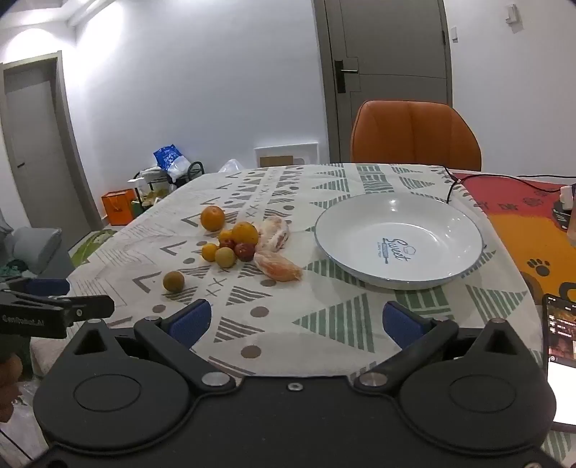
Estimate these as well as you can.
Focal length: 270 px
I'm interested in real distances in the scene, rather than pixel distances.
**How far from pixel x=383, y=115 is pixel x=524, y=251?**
Approximately 67.5 cm.

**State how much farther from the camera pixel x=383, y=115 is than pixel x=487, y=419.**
Approximately 76.8 cm.

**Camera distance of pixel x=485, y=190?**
Approximately 47.0 cm.

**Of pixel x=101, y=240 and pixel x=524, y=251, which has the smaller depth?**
Pixel x=524, y=251.

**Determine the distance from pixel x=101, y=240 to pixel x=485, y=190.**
Approximately 277.7 cm.

